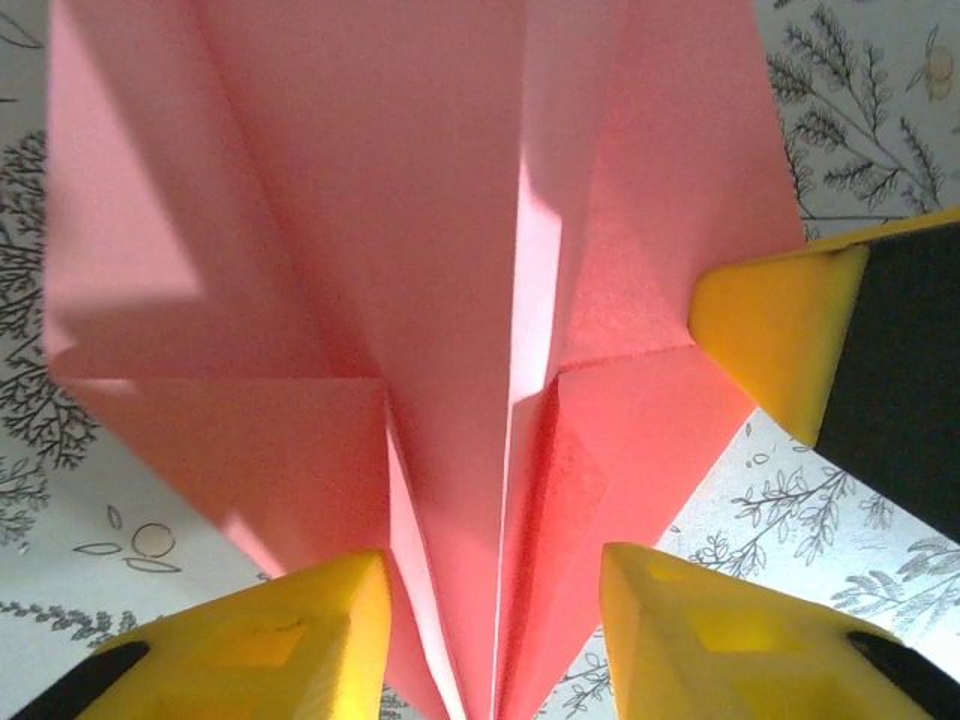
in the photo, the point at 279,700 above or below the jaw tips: Below.
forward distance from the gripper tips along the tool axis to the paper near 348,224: 1.3 in.
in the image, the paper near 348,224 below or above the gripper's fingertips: Above.
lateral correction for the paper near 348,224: Left.
